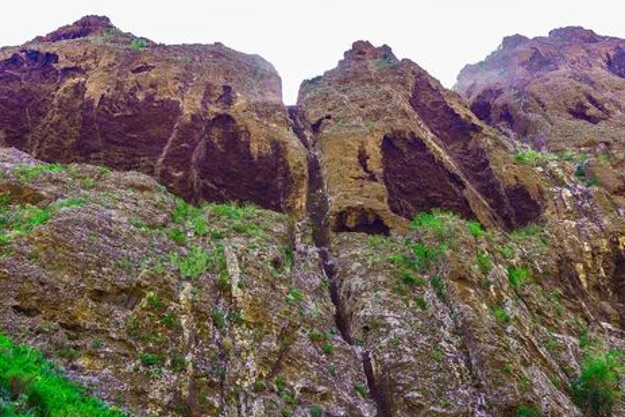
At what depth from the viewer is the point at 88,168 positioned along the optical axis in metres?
20.1

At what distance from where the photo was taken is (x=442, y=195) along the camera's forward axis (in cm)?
2556

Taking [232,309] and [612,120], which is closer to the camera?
[232,309]

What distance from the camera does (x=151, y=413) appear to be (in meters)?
11.7

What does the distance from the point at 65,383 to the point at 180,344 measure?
10.1ft

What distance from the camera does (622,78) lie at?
4310cm

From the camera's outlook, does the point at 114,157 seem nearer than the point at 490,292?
No

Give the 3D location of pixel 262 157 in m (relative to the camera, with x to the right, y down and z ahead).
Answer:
(-2.37, -2.43, 25.26)

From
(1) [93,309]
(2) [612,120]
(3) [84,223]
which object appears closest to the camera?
(1) [93,309]

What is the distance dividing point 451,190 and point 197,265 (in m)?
14.0

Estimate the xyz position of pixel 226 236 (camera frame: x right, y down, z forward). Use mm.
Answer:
(-3065, 1006, 18917)

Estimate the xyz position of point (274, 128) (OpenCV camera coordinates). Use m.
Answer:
(-1.92, -4.04, 27.03)

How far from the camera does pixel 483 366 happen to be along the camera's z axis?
15.0m

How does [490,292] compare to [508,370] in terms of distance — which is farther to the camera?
[490,292]

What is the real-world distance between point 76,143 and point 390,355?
1711 cm

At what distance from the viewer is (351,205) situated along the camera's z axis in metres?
22.6

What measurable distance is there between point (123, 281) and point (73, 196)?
15.8ft

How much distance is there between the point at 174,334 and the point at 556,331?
12.9 meters

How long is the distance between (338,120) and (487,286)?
1393 centimetres

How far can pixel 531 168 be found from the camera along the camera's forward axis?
1089 inches

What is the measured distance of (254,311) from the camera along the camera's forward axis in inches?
604

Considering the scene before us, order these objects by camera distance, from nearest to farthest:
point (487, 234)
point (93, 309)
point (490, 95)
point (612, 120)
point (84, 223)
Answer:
1. point (93, 309)
2. point (84, 223)
3. point (487, 234)
4. point (612, 120)
5. point (490, 95)

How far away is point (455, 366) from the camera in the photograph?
49.8 ft
